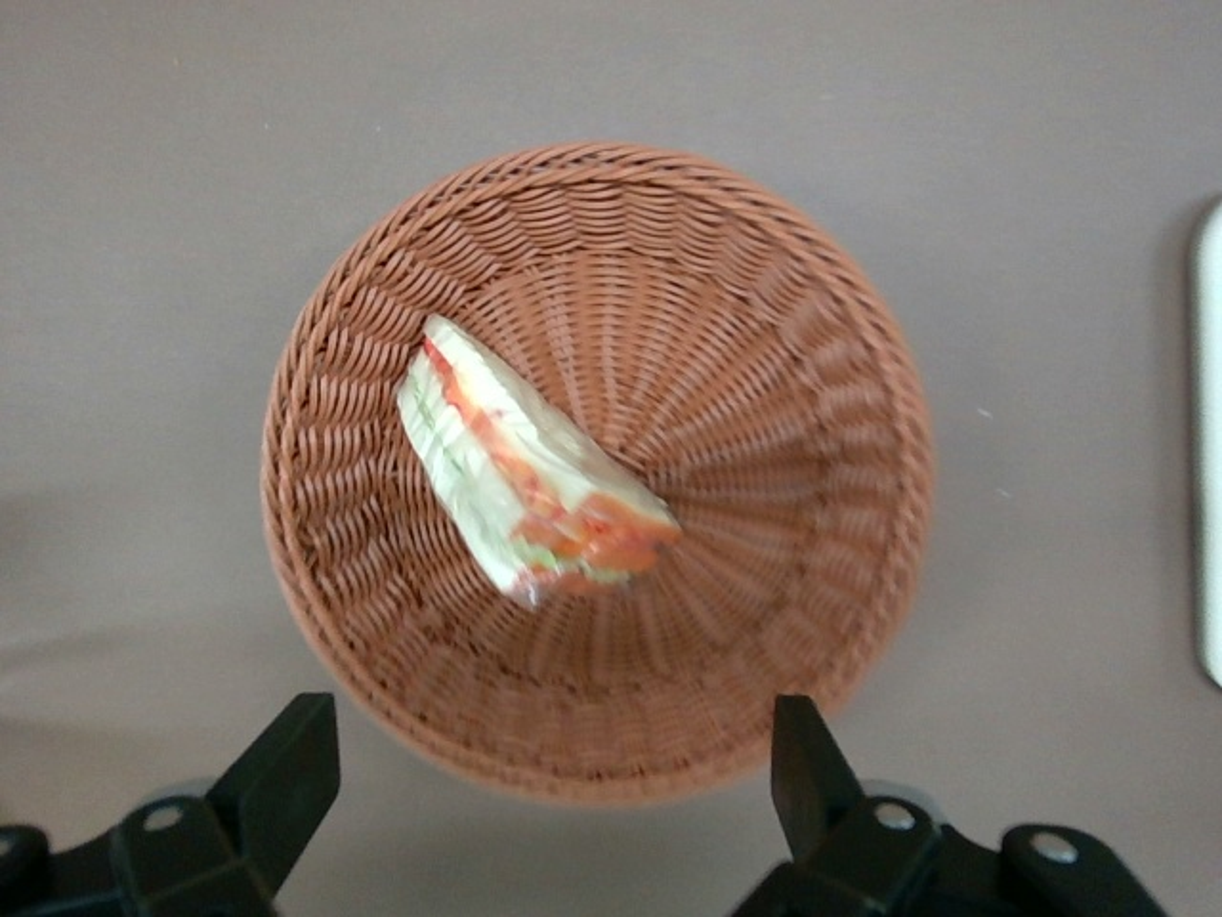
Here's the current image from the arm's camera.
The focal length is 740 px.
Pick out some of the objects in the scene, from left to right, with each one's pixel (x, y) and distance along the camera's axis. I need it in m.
- wrapped sandwich: [541, 509]; 0.255 m
- brown wicker basket: [713, 339]; 0.354 m

